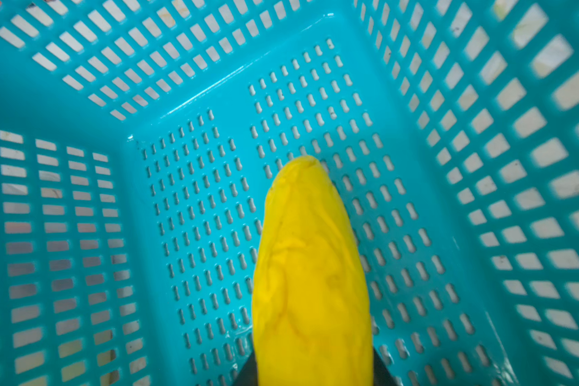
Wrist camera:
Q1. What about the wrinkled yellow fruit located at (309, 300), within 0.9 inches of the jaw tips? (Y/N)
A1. N

